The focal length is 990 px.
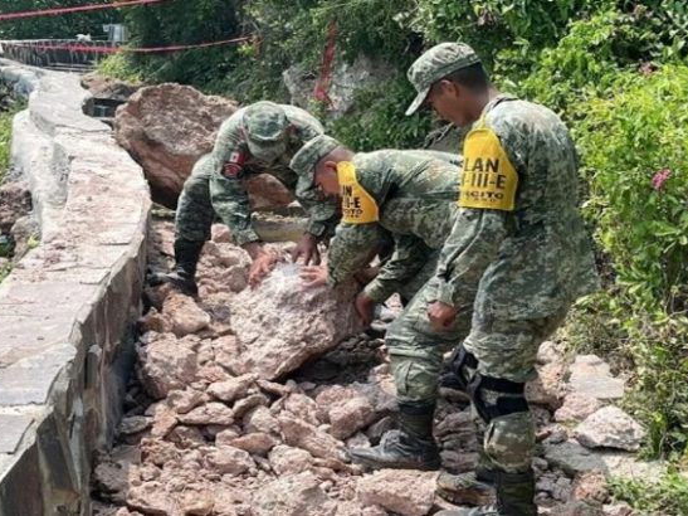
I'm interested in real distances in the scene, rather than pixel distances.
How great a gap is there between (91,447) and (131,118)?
465 cm

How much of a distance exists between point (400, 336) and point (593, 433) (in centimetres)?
87

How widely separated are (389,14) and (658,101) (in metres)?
5.22

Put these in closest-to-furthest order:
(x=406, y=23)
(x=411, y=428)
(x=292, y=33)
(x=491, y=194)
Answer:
(x=491, y=194) < (x=411, y=428) < (x=406, y=23) < (x=292, y=33)

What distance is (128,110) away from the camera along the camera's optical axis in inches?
310

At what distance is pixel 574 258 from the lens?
3.31 meters

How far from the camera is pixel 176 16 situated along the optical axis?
16.2 metres

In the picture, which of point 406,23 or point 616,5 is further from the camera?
point 406,23

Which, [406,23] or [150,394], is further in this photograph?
[406,23]

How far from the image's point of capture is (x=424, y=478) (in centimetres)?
359

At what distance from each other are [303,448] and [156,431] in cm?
60

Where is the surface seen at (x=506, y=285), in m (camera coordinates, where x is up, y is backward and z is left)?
(-0.09, -3.25, -0.53)

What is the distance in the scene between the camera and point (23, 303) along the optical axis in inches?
150

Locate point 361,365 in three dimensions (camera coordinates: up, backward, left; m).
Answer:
(-0.51, -4.67, -0.08)

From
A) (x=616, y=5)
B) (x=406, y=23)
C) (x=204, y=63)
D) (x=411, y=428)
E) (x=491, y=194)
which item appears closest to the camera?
(x=491, y=194)

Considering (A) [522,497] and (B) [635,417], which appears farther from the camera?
(B) [635,417]

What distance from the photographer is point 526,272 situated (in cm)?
324

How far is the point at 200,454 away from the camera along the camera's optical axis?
12.5ft

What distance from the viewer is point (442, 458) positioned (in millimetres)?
3903

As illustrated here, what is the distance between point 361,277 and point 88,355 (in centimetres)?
142

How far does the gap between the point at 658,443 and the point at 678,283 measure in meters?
0.72

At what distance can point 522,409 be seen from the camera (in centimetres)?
329

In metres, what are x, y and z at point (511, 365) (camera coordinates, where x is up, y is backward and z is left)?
(-0.36, -3.28, -0.55)
